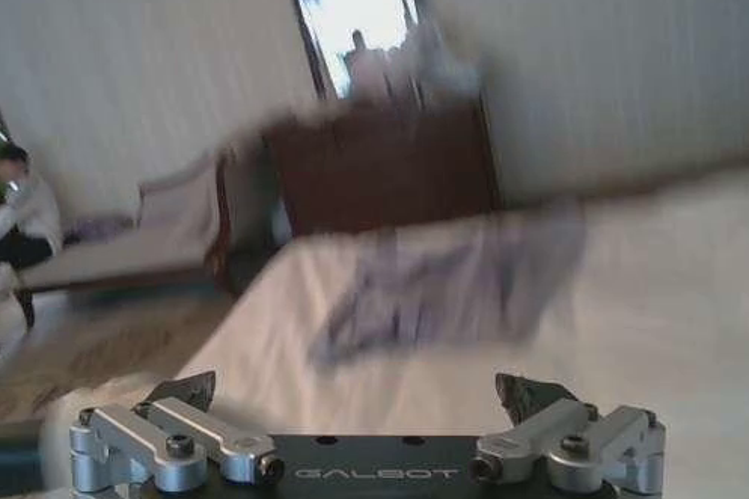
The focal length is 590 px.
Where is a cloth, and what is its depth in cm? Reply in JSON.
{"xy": [479, 290], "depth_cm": 109.2}
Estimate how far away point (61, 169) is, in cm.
421.0
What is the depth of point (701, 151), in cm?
307.8
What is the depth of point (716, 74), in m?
2.94
